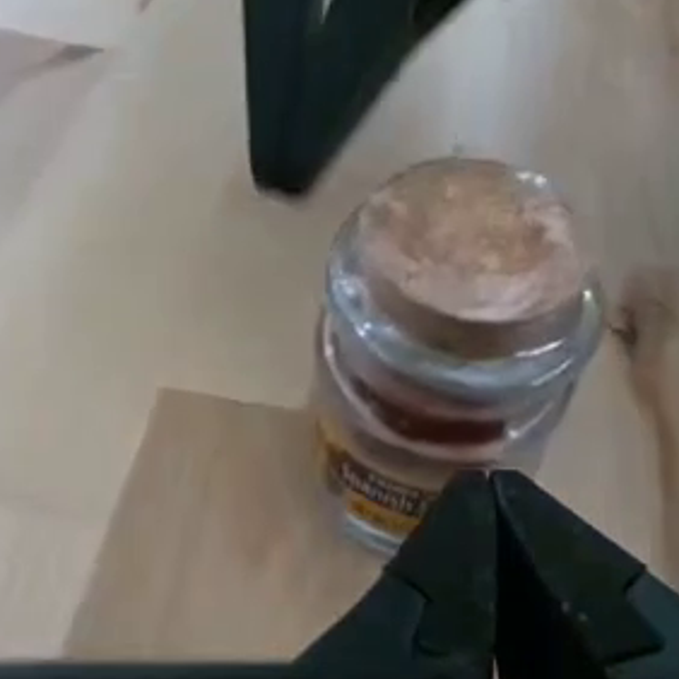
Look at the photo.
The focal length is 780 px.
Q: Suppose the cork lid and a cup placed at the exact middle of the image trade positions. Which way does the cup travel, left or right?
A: right
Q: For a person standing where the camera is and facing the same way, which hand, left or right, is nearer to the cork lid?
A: right
